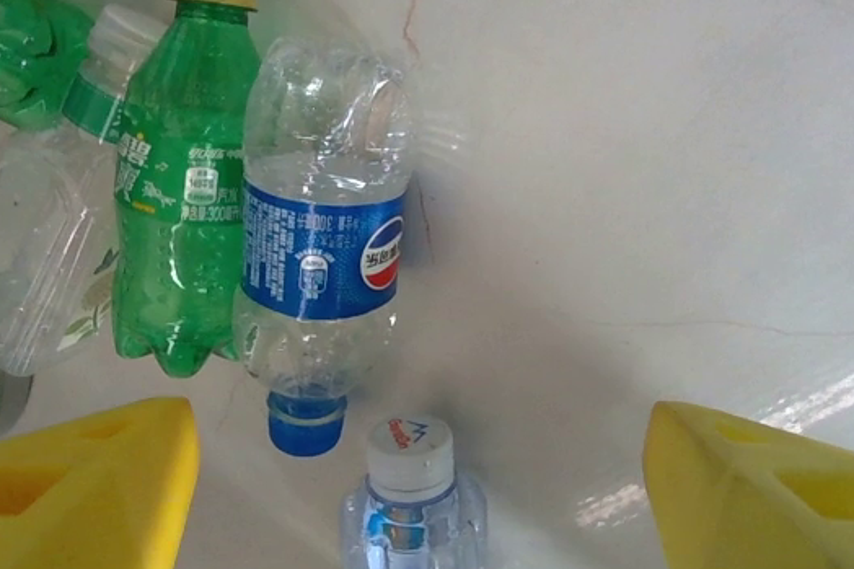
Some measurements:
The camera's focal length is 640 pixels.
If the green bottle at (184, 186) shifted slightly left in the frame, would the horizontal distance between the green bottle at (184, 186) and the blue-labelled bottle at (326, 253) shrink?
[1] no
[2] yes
[1]
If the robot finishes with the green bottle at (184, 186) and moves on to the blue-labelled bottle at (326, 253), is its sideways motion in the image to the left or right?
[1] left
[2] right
[2]
